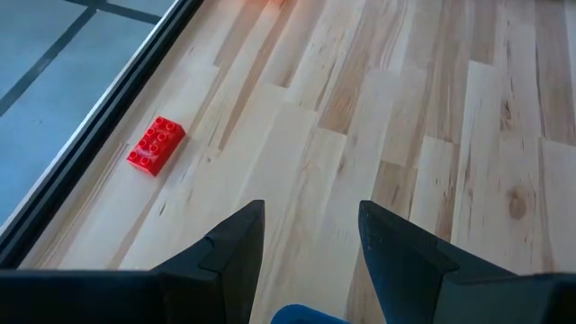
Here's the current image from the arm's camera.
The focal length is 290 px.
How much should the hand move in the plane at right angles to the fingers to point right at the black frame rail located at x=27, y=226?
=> Move 10.7 inches left and 3.9 inches down to align with the black frame rail.
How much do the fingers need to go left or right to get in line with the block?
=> About 6.2 inches left.
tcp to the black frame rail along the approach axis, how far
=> Approximately 6.0 inches.
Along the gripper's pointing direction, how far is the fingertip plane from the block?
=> 8.0 inches more.
